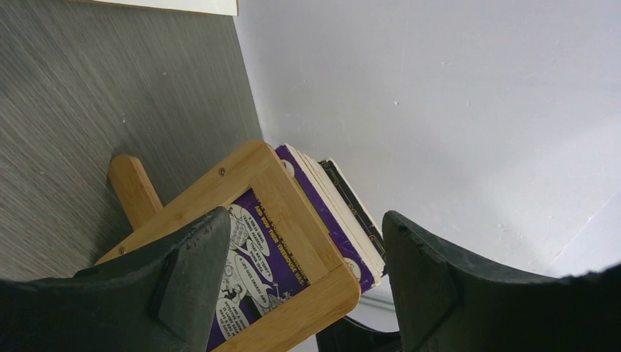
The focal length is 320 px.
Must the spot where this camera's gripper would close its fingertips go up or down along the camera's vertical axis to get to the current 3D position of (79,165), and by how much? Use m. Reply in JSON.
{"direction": "up", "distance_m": 0.028}

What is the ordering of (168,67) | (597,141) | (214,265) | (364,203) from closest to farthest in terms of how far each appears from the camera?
(214,265)
(168,67)
(597,141)
(364,203)

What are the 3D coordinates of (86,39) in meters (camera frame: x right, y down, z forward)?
(-0.181, -0.111, 0.252)

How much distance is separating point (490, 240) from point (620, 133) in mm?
300

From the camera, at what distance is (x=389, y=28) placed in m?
0.414

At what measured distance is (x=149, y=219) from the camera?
0.271 m

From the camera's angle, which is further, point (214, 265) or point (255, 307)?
point (255, 307)

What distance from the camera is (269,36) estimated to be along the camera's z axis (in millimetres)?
469

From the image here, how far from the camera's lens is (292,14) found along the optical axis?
0.435m

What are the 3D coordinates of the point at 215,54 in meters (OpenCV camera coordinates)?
(-0.126, -0.164, 0.419)

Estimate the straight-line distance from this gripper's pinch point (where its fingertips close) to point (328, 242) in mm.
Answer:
84

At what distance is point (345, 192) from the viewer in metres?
0.341

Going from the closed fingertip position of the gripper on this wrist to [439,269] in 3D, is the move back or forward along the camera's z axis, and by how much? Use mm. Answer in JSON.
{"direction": "back", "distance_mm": 67}

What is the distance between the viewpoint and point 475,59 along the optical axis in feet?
1.341

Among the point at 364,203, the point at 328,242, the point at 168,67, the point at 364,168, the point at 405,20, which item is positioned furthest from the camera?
the point at 364,203

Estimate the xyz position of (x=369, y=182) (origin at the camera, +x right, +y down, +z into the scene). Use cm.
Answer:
(11.8, 0.8, 62.9)

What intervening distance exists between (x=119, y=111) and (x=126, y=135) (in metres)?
0.024

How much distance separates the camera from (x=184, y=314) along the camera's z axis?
0.095 metres

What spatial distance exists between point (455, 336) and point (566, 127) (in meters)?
0.502

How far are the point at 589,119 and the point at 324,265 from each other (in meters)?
0.440

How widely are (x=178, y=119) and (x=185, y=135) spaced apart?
2.4 cm

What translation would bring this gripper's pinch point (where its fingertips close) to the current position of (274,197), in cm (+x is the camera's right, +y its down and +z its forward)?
(-2.5, -0.3, 9.3)

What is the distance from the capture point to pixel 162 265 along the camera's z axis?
8.2 centimetres

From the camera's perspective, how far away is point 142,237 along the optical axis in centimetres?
27.1

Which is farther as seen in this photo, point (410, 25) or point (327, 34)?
point (327, 34)

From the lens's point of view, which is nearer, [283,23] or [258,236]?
[258,236]

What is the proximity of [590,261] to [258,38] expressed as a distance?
0.745m
